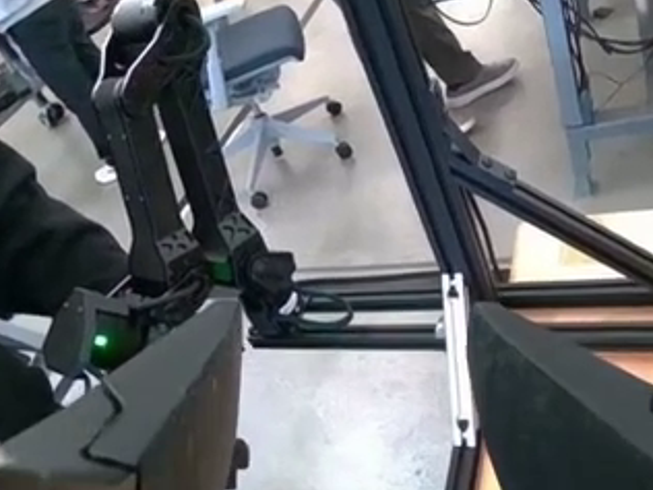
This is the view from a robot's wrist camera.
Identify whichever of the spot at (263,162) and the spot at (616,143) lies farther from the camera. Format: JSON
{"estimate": "spot at (263,162)"}
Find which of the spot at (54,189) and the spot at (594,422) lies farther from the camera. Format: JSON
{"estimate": "spot at (54,189)"}
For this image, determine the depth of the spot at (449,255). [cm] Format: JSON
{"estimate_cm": 60}
